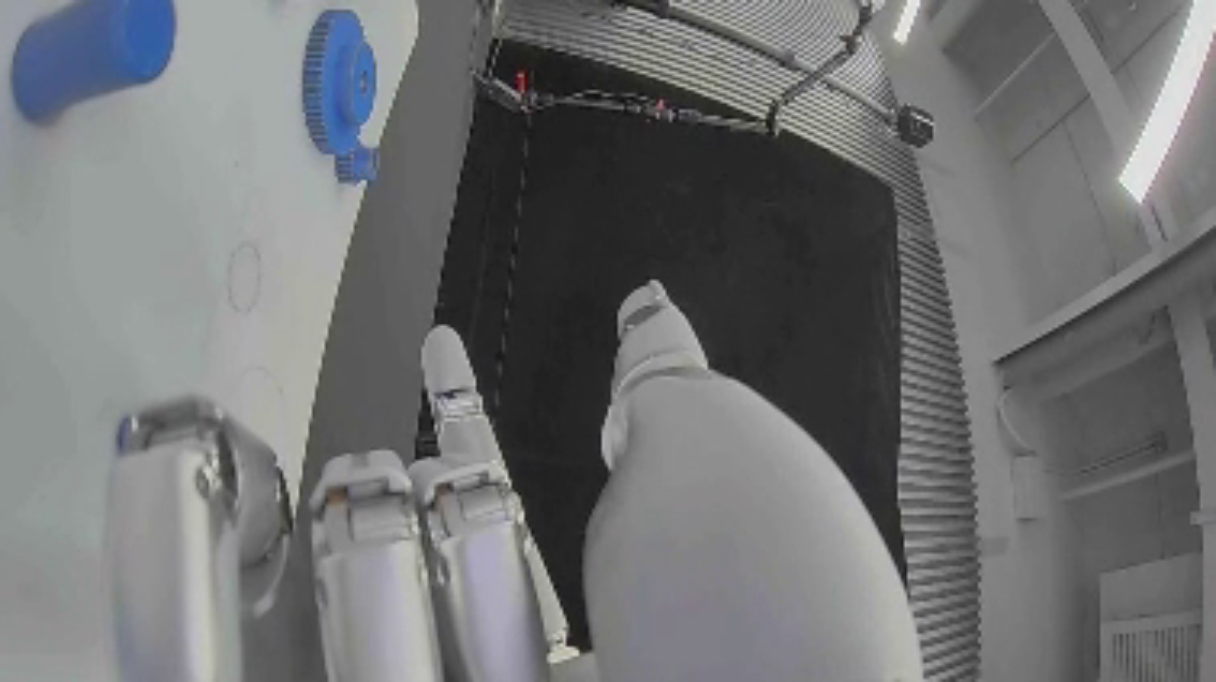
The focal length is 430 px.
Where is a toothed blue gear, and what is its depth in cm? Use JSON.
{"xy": [339, 59], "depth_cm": 16.6}
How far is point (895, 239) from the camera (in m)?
1.25
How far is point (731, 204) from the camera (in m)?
1.08
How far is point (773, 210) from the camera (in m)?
1.11
